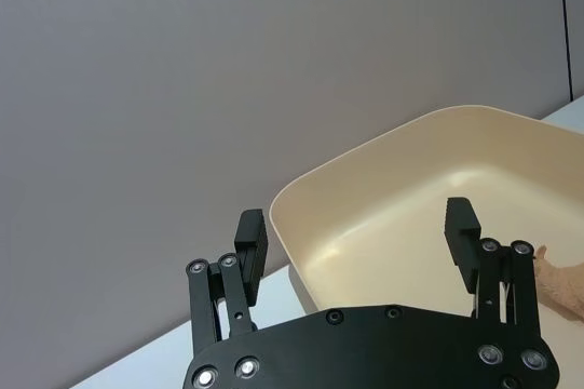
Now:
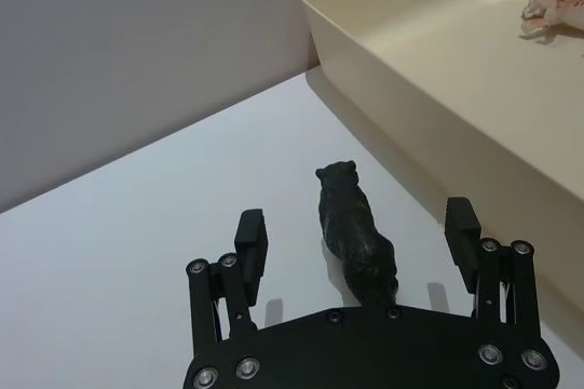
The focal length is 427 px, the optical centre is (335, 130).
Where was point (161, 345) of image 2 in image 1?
out of view
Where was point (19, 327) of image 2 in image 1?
out of view
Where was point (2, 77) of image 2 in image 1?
[31, 303]
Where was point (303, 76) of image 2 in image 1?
[287, 268]
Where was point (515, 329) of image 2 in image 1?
on the gripper
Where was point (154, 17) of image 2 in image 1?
[152, 241]
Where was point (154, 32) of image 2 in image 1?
[152, 252]
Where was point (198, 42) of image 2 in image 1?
[189, 254]
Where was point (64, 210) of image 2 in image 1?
out of view
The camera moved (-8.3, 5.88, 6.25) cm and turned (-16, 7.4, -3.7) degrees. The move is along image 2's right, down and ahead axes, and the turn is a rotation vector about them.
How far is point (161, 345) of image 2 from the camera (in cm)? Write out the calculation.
In image 1: out of view, so can't triangulate
Depth by eye ~ 20.3 cm
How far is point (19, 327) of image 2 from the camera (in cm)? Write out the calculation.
In image 1: out of view, so can't triangulate
Depth by eye ~ 21.6 cm
